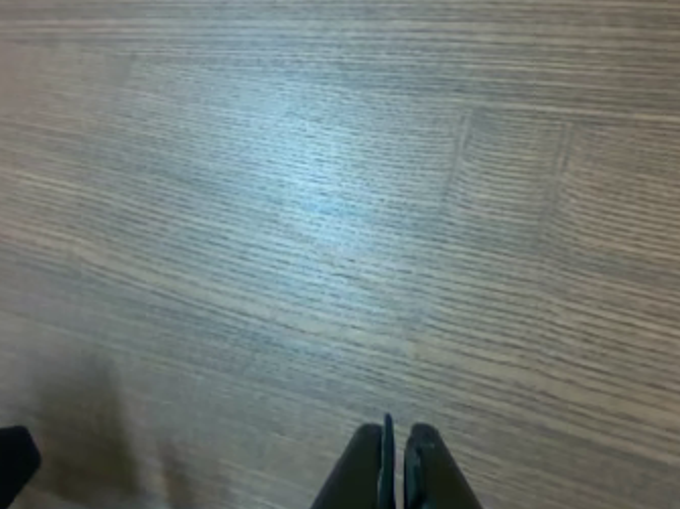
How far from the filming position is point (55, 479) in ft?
0.96

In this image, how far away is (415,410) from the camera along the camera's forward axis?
232 mm

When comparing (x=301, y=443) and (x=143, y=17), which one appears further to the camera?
(x=143, y=17)

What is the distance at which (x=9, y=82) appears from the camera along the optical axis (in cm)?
34.1

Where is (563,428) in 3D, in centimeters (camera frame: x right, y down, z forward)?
(7.3, 5.6, 21.1)

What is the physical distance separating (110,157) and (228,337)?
0.10 m

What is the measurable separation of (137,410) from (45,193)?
0.374 ft

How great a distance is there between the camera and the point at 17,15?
0.35m

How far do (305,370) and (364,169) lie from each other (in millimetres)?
79

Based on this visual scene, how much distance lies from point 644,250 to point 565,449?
69 mm

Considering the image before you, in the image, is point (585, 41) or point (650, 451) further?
point (585, 41)

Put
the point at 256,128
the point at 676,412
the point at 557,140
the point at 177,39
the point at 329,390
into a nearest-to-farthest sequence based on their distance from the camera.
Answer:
the point at 676,412, the point at 557,140, the point at 329,390, the point at 256,128, the point at 177,39

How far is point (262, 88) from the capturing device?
10.92 inches

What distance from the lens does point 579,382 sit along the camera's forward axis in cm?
21.1

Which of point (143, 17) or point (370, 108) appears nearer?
point (370, 108)

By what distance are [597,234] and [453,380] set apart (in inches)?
2.75

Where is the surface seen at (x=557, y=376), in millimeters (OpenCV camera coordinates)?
(72, 40, 214)

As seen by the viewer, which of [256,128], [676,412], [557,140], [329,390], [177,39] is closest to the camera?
[676,412]

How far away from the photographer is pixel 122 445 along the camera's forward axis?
280mm

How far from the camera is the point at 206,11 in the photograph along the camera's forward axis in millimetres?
296

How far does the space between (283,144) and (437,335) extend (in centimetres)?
10.0

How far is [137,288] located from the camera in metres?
0.29

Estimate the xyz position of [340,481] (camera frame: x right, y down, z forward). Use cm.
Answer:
(0.0, 2.5, 7.5)
